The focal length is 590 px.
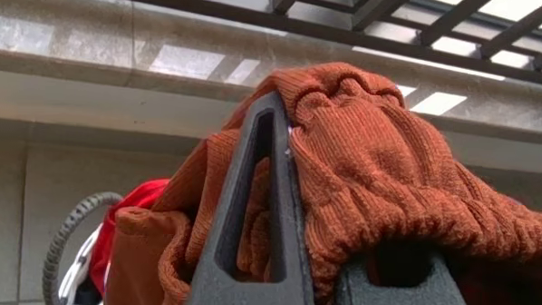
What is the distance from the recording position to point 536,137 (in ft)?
3.70

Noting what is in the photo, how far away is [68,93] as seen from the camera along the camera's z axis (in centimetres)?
82.1

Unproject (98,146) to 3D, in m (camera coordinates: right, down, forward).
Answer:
(-0.299, -0.010, 1.006)

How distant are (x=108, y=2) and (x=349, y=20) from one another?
0.36 meters

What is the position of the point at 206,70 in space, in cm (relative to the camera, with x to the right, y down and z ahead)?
(-9.2, -11.6, 82.4)

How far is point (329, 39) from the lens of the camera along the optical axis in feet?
2.91

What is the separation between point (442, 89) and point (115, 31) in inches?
22.20

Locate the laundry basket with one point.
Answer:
(69, 242)

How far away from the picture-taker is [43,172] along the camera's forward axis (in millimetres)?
967

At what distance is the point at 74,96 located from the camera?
32.59 inches

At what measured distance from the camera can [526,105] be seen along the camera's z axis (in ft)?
3.66

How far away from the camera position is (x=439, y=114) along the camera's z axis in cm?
100.9

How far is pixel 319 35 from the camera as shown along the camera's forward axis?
34.60 inches

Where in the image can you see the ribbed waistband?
[395, 161]

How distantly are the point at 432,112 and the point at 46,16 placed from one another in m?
0.63
